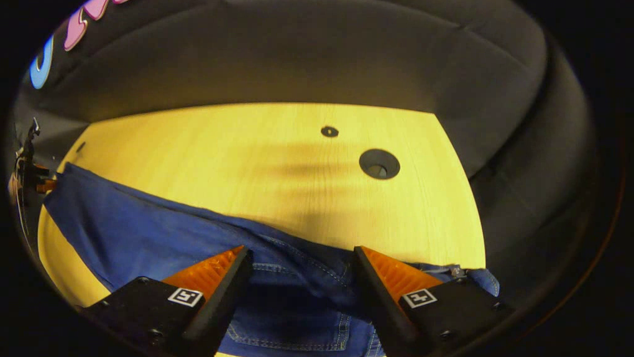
Give me the range from the camera to the point at <419, 198>. Measure in cm. Roughly is fine. Reply in plain English.
Answer:
22 cm.
Could you tell me how far apart the point at <288, 190> and the point at <419, 198> really are? Measure in cm. Roughly is fine. Reply in plain English.
Answer:
Roughly 16 cm.
Quick one: the point at <436, 289> or the point at <309, 260>, which is farther out from the camera? Reply in plain English.
Answer:
The more distant is the point at <309, 260>.
Give an estimate of the distance between the point at <155, 179> and the point at <212, 63>. Measure in cm. Roughly is fine. Reply in plain English.
Answer:
It's about 22 cm.
Find the depth of the point at <288, 190>. Measure in cm. Roughly is fine. Reply in plain English.
Answer:
I'd estimate 22 cm.
I'd like to know the distance between the point at <436, 289> and the point at <309, 260>. Measure in cm. Roughly is fine. Reply in plain English.
Answer:
~11 cm
